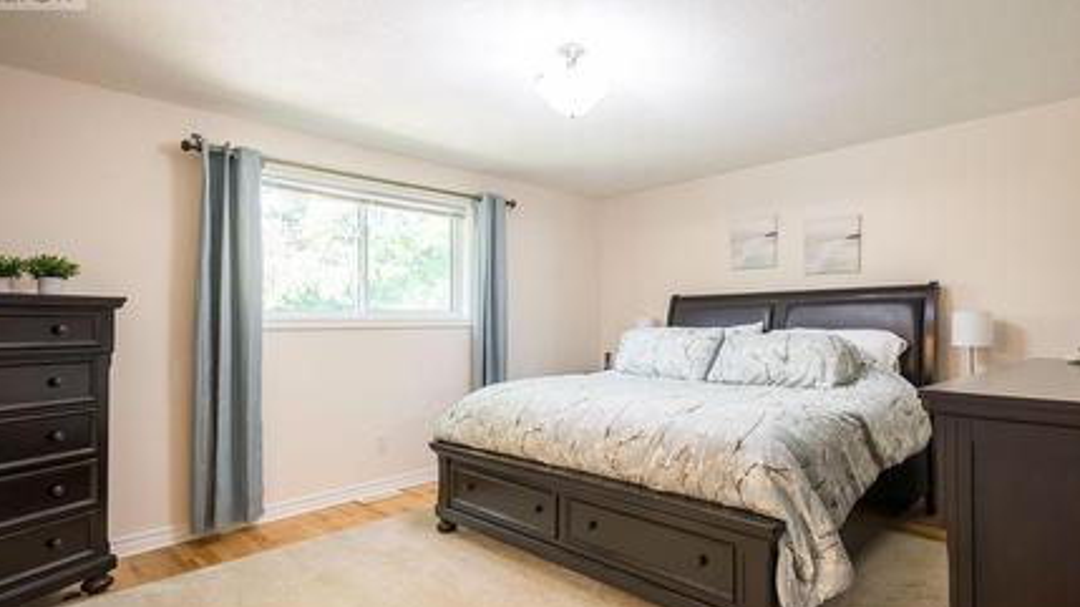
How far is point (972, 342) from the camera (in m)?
3.402
